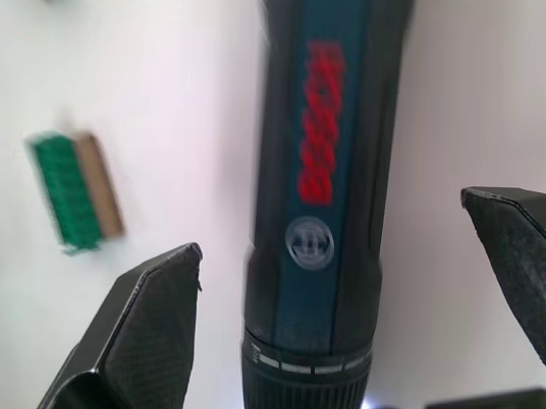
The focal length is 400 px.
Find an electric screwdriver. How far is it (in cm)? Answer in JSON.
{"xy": [336, 15], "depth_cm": 8.3}
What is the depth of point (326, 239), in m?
0.094
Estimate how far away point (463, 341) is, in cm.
10.1
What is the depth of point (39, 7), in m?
0.145
